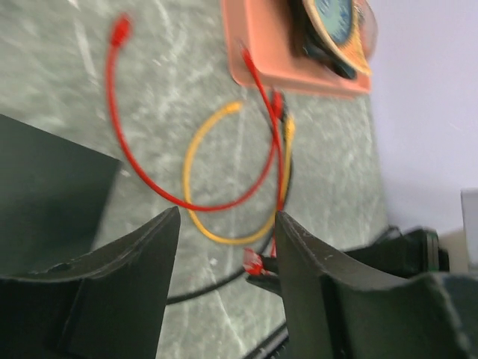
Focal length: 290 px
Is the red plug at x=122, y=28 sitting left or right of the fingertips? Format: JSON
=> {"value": "left"}
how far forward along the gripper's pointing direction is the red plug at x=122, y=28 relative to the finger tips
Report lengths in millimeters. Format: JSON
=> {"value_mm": 197}
